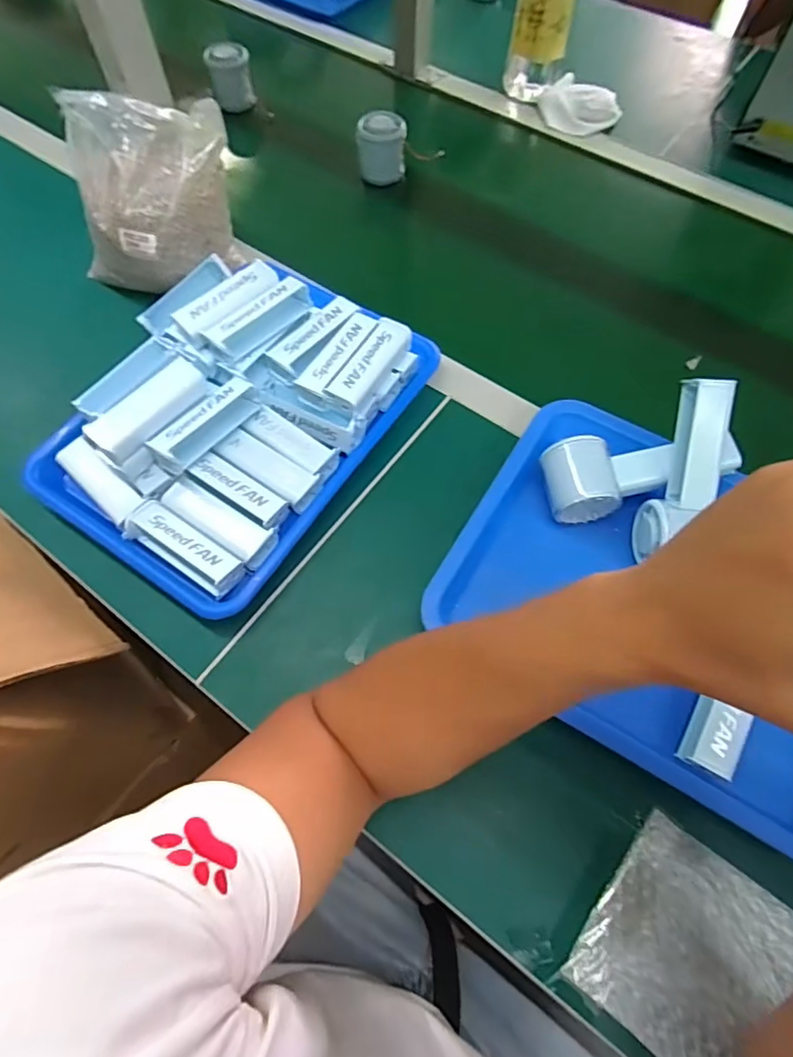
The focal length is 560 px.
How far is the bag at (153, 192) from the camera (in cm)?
54.5
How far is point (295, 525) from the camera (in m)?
0.46
